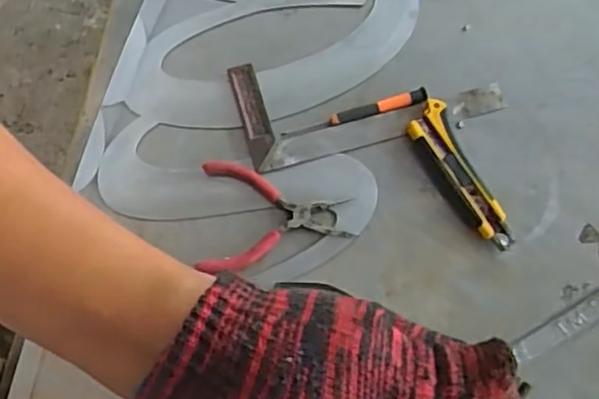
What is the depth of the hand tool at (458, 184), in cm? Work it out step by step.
Opposite edges: (423, 103), (503, 251)
Physical size across the line of sight ≈ 15.7 cm
Size in the image = √((503 − 423)² + (251 − 103)²) = 168 px
Focal length ≈ 660 px
Distance = focal length × physical size / size in the image = 660 × 15.7 / 168 = 61.7 cm
